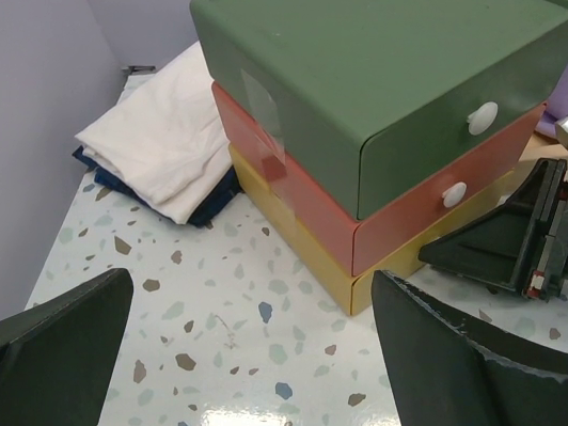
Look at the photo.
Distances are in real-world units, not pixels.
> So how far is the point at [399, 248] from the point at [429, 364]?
9.3 inches
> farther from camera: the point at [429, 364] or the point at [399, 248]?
The point at [399, 248]
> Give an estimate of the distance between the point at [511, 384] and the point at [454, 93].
7.5 inches
